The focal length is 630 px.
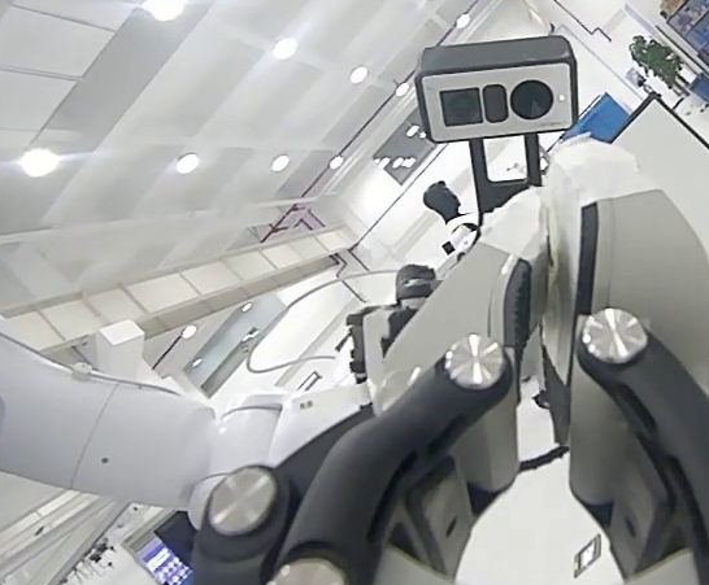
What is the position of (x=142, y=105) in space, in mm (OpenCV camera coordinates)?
(-1365, -1219, 4376)

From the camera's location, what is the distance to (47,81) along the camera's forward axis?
3.662 meters

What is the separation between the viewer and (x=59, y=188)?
14.891 feet

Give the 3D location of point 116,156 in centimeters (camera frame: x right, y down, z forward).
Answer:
(-159.5, -93.1, 466.0)

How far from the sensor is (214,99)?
4.827 m

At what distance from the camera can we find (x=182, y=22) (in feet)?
13.115

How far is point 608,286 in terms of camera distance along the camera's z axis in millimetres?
97

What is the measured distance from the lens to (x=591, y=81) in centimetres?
543.2

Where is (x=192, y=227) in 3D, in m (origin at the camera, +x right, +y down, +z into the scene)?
(-1.392, -0.575, 6.069)

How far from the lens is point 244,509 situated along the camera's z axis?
0.077 meters

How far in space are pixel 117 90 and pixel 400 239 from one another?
264.3 centimetres

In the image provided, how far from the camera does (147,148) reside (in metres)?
4.840

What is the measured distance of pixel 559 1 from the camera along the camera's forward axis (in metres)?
5.433

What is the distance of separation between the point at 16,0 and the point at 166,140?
1838 millimetres
